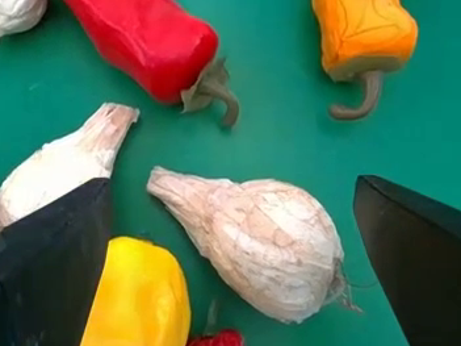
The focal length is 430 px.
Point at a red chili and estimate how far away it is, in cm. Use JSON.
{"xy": [153, 40], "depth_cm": 16.2}
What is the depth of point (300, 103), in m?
0.183
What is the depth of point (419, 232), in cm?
8.1
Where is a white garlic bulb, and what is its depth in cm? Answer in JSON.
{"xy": [258, 225], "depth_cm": 13.1}
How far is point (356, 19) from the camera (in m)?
0.164
